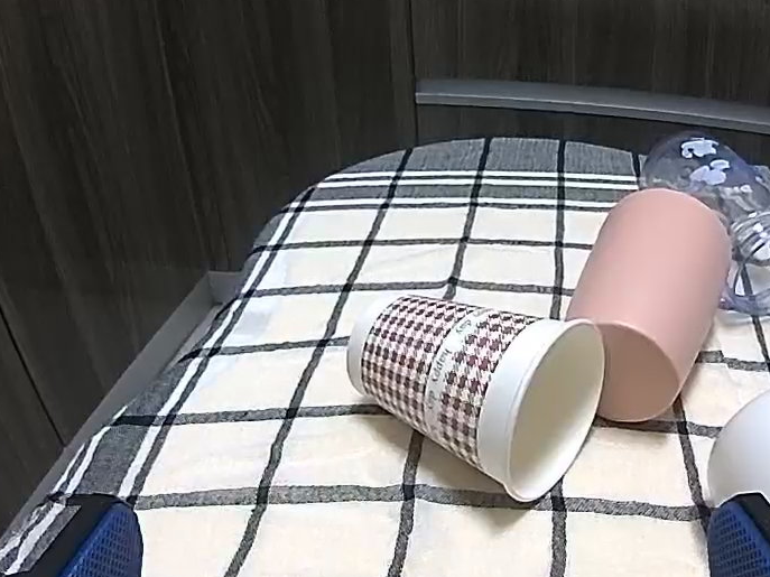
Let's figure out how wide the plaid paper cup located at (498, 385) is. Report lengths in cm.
5.8 cm.
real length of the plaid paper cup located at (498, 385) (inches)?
4.2 in.
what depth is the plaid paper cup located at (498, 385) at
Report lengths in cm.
24.2 cm.
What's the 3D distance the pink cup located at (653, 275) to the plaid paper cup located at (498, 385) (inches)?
4.0 in.
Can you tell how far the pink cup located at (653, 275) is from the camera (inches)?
11.6 in.
